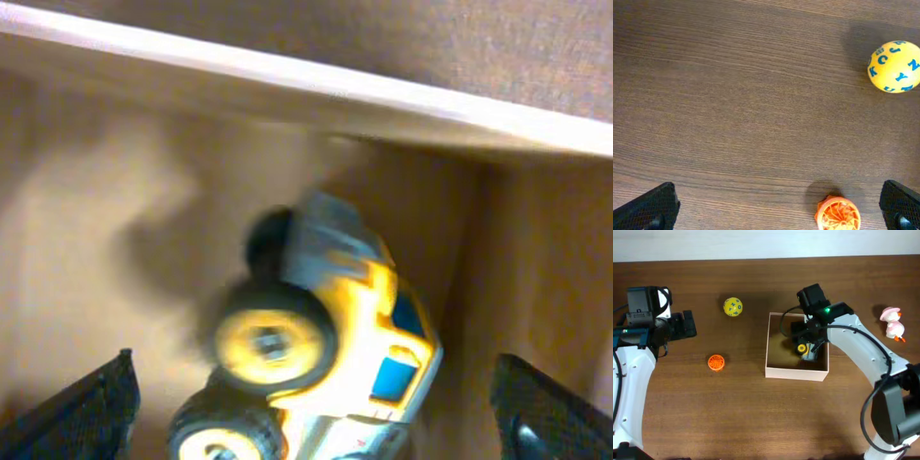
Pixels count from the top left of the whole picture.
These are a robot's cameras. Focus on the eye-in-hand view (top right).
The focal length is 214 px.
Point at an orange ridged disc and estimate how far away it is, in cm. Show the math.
Location: (838, 216)
Edges: (815, 215), (859, 215)
Size in the image = 859 - 815 = 44 px
Actual size ~ 5.2 cm
Distance from the camera = focal length * actual size / size in the image = 214 * 5.2 / 44 = 25.3 cm
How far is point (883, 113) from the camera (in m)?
0.300
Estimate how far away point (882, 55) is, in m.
0.258
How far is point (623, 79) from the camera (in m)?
0.288
